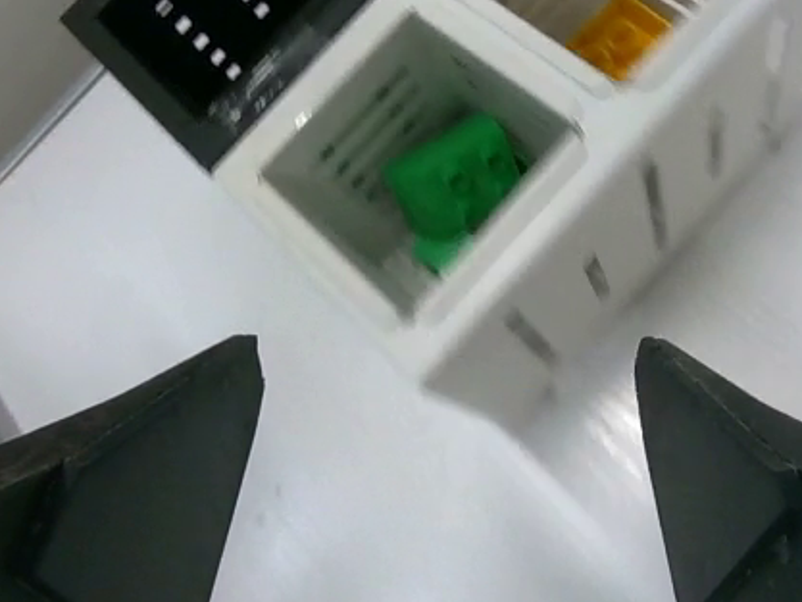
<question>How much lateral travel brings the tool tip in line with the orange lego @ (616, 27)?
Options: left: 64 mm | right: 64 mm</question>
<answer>right: 64 mm</answer>
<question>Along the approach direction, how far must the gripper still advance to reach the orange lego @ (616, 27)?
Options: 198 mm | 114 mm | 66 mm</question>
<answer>198 mm</answer>
